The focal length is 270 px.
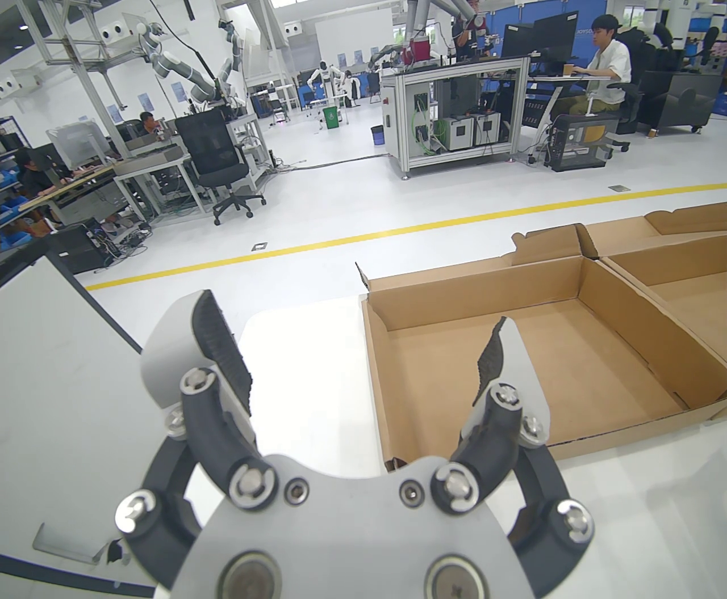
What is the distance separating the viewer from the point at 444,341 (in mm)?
377

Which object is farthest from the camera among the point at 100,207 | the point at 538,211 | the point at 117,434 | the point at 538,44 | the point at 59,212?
the point at 100,207

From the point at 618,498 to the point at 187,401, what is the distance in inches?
13.28

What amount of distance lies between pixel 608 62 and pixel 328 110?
460.6 cm

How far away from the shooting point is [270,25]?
4797mm

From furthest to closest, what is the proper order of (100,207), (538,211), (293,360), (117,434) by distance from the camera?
(100,207)
(538,211)
(117,434)
(293,360)

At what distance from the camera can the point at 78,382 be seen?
400mm

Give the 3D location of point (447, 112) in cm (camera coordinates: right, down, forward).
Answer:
(99.4, -202.7, 279.1)

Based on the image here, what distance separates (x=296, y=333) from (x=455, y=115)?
330.7 centimetres

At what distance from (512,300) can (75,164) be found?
4407 millimetres

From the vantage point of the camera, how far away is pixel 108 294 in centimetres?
215.8

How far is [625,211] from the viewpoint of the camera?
177.2 centimetres

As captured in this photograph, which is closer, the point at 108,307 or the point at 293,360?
the point at 293,360

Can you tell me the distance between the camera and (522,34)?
7.656 feet

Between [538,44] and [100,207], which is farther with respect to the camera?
[100,207]

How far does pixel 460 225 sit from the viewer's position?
6.429 feet

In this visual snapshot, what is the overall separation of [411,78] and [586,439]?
119.06 inches

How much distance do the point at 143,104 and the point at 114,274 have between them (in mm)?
2863

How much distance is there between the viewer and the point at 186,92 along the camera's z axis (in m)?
3.223

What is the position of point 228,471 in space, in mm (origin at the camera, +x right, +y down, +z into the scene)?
(-30, 40, 62)

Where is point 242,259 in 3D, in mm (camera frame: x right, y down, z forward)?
(-894, -351, 2161)

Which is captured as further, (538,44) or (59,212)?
(59,212)

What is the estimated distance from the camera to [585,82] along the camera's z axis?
91.98 inches
